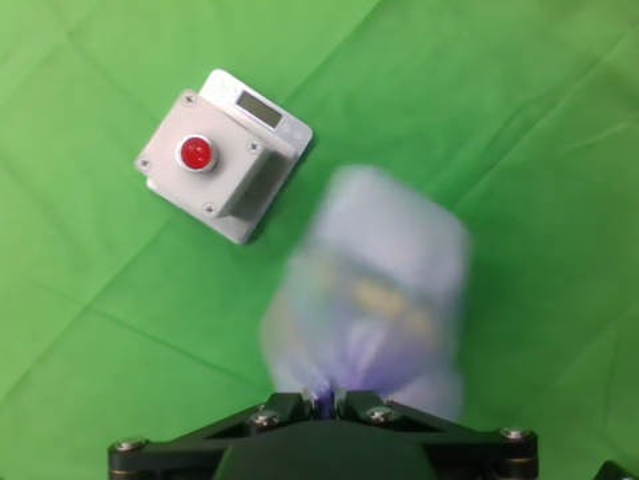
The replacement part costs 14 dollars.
- The surface at column 39, row 228 from the red button at column 195, row 154, distance?
- 221 millimeters
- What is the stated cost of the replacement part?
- 14 dollars
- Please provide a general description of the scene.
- A grey box with a red push button sits on top of a silver device with a small display, against a green background. Beside it, a blurred, translucent, bag-like object with whitish, purple and yellow tones appears near a black gripper at the bottom of the view.
- Is the camera more than 400 millimeters away from the surface at column 39, row 228? Return a boolean.
- True
- closest to cam between the red button at column 195, row 154 and the surface at column 549, row 291?
- The red button at column 195, row 154
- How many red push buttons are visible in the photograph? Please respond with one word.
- One
- please estimate depth for the surface at column 458, row 82
- 542 millimeters
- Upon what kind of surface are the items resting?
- They are resting on a creased green cloth.
